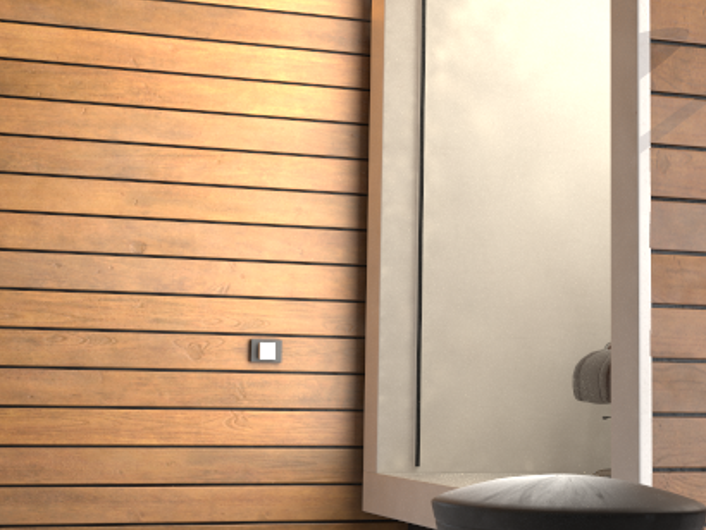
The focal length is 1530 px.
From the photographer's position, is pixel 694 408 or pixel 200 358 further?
pixel 200 358

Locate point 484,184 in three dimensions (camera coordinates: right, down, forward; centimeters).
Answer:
(49, -30, 570)

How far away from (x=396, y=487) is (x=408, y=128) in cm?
131

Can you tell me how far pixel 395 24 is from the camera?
18.4 ft

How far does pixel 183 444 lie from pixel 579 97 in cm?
200

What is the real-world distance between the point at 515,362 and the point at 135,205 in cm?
152

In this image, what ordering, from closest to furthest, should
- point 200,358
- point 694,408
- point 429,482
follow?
point 694,408, point 429,482, point 200,358

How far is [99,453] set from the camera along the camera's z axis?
535 cm

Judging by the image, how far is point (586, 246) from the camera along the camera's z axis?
5.82 m

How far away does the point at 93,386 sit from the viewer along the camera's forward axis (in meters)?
5.35

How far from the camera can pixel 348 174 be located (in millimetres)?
5717

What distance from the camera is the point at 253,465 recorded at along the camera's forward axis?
5.52 meters

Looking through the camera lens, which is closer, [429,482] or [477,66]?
[429,482]

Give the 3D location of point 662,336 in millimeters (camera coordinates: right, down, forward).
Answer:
(765, 176, 3778)

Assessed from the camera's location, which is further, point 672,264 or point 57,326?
point 57,326

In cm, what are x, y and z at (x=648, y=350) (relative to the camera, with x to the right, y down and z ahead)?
(73, 21, 376)

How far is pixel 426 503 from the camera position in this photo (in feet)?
16.5

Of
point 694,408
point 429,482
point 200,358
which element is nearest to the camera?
point 694,408

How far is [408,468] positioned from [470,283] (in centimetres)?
72

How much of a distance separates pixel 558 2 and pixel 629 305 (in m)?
2.33

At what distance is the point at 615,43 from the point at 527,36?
1.90 metres

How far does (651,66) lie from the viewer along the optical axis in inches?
150

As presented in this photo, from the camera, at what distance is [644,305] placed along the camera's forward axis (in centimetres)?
377
